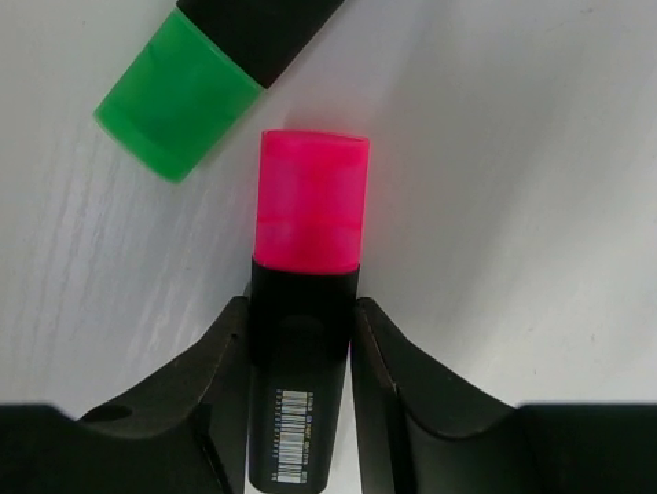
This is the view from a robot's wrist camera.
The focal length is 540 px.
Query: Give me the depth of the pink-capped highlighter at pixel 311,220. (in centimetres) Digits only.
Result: 12.0
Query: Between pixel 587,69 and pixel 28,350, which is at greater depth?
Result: pixel 28,350
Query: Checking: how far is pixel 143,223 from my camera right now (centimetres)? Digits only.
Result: 14.0
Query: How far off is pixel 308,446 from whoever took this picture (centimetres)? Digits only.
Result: 13.6
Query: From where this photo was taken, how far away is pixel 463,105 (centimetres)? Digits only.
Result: 13.1
